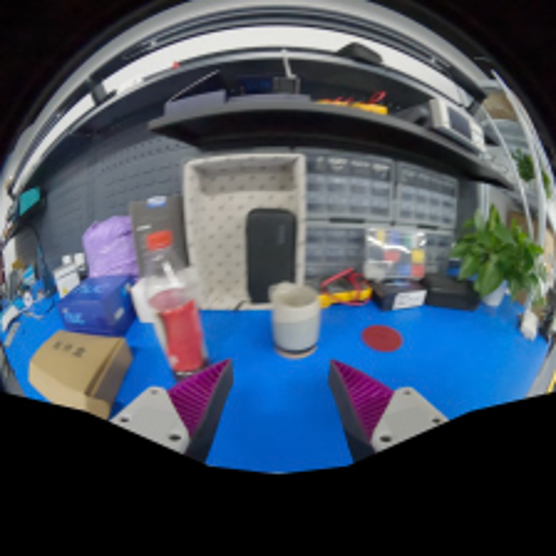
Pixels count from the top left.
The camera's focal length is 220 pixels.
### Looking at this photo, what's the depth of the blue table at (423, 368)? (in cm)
30.3

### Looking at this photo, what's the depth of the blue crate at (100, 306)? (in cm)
34.1

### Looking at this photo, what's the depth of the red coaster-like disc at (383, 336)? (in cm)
40.5

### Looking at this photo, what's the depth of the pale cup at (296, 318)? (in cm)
33.7

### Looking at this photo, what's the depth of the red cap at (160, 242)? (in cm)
23.9

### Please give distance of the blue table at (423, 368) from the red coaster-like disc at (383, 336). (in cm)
11.9

